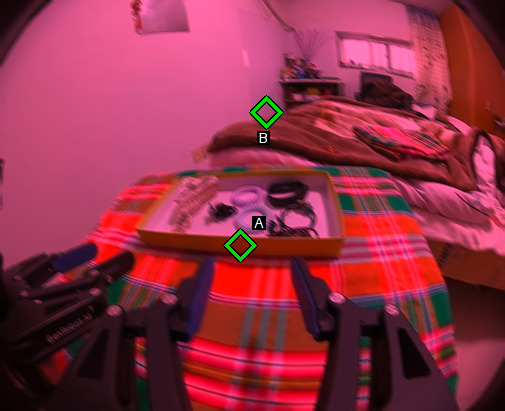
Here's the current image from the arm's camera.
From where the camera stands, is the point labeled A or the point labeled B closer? The point labeled A.
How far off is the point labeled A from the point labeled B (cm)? 199 centimeters.
